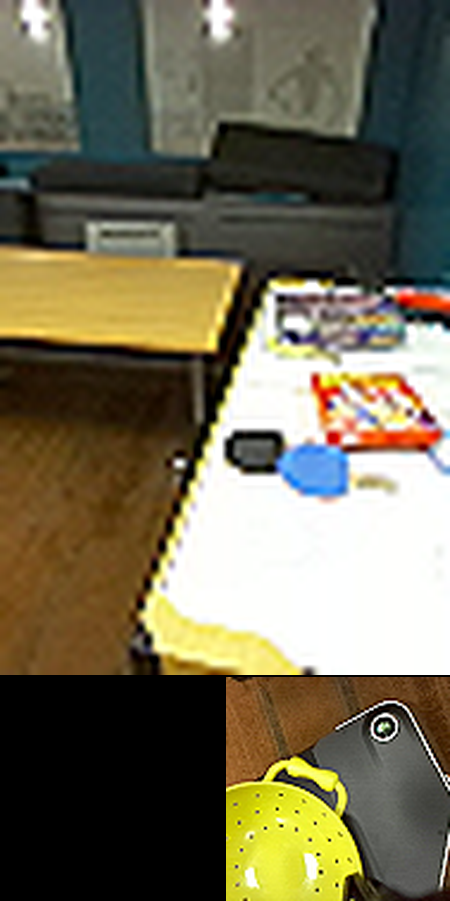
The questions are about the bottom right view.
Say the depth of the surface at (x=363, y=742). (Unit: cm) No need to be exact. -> It's about 46 cm away.
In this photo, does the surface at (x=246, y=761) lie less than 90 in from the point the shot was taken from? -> yep
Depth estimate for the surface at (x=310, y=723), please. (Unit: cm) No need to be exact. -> Roughly 80 cm.
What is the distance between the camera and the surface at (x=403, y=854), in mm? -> The depth is 436 mm.
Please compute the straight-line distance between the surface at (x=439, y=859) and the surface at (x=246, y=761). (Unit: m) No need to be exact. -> ~0.83 m
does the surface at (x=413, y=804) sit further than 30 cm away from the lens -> yep
